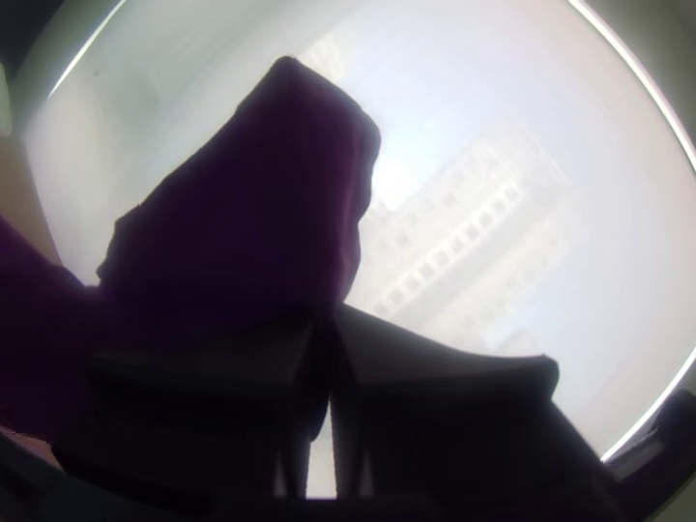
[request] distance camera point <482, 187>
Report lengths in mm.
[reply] 558 mm or so.
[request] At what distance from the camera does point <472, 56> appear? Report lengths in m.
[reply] It's about 0.54 m away.
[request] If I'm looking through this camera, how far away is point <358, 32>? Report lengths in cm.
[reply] Roughly 56 cm from the viewpoint.
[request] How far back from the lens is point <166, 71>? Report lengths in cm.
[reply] 61 cm from the camera.
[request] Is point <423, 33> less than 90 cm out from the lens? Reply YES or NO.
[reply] YES
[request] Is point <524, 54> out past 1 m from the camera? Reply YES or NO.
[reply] NO
